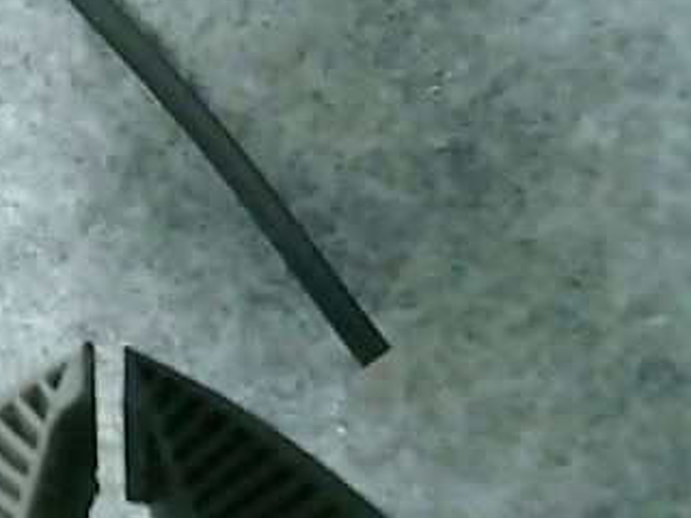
Determine whether the point at (163, 491) or the point at (206, 201) is closer to the camera.
point at (163, 491)
camera to the point at (201, 134) distance pls
Use inches.
5.2
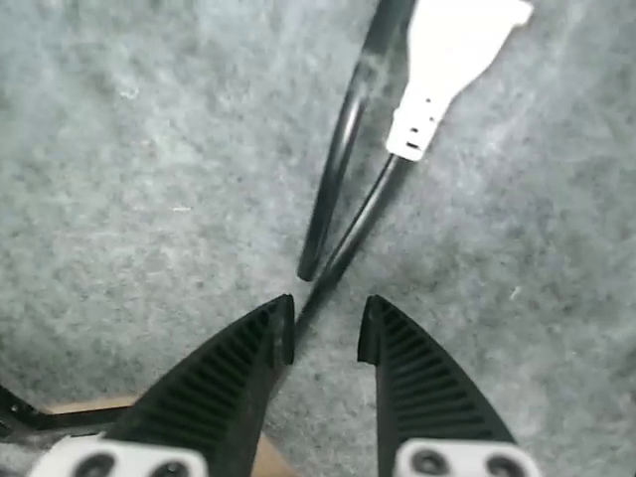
Determine whether the point at (608, 337) or the point at (143, 438) is closer to the camera.
point at (143, 438)
camera to the point at (536, 214) distance pls
Use inches.
5.0
